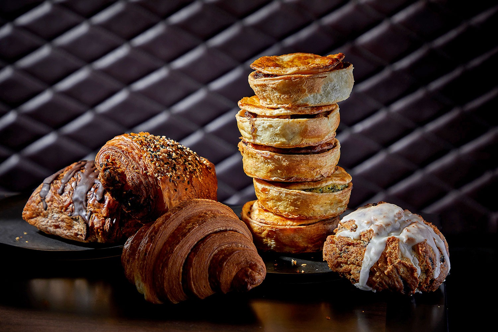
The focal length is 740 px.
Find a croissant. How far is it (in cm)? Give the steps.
Location: (192, 254)
Opposite edges: (121, 261), (255, 247)
Size in pixels = sqrt((255 - 121)^2 + (261 - 247)^2) = 135 px
Physical size ≈ 9.8 cm
Depth = focal length * physical size / size in pixels = 740 * 9.8 / 135 = 53.7 cm
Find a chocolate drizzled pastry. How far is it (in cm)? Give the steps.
Location: (78, 207)
Opposite edges: (33, 192), (139, 227)
Size in pixels = sqrt((139 - 33)^2 + (227 - 192)^2) = 112 px
Physical size ≈ 9.5 cm
Depth = focal length * physical size / size in pixels = 740 * 9.5 / 112 = 62.8 cm
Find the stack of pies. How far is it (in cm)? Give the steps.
Location: (294, 150)
Opposite edges: (290, 251), (298, 52)
Size in pixels = sqrt((298 - 290)^2 + (251 - 52)^2) = 199 px
Physical size ≈ 16.1 cm
Depth = focal length * physical size / size in pixels = 740 * 16.1 / 199 = 59.9 cm
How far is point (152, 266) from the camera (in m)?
0.54
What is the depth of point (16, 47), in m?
0.78
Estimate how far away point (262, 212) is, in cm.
63.7
